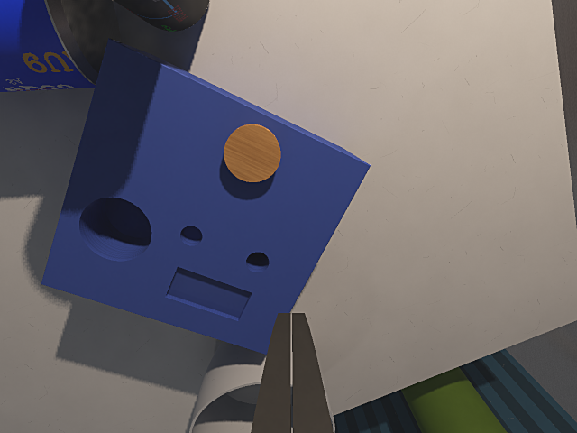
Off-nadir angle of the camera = 21 degrees
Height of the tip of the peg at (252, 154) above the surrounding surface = 8 millimeters
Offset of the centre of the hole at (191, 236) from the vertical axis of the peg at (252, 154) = 61 millimeters
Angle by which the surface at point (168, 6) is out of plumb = 0 degrees
